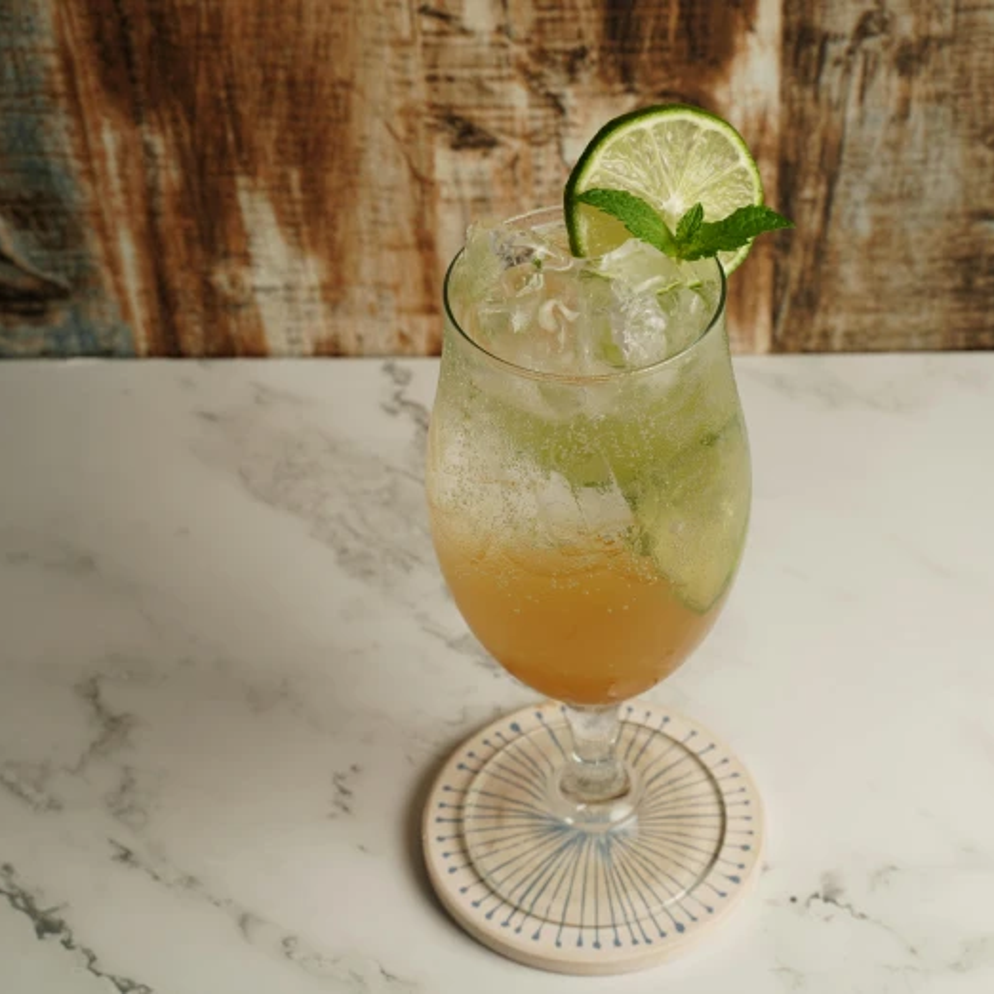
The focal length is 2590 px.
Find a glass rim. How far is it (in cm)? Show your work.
Location: (576, 376)
Opposite edges: (442, 303), (705, 337)
Size in the image = √((705 - 442)² + (337 - 303)²) = 265 px
Real size ≈ 6.7 cm
Depth = focal length × real size / size in the image = 2590 × 6.7 / 265 = 65.5 cm
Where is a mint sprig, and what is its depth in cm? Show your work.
Location: (688, 227)
Opposite edges: (581, 202), (789, 227)
Size in the image = √((789 - 581)² + (227 - 202)²) = 209 px
Real size ≈ 5.2 cm
Depth = focal length × real size / size in the image = 2590 × 5.2 / 209 = 64.4 cm
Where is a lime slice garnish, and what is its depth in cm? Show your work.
Location: (661, 174)
Opposite edges: (566, 195), (751, 155)
Size in the image = √((751 - 566)² + (195 - 155)²) = 189 px
Real size ≈ 4.8 cm
Depth = focal length × real size / size in the image = 2590 × 4.8 / 189 = 65.8 cm
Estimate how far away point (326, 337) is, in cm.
90.2
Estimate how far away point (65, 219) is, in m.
0.866
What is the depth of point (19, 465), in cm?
86.0
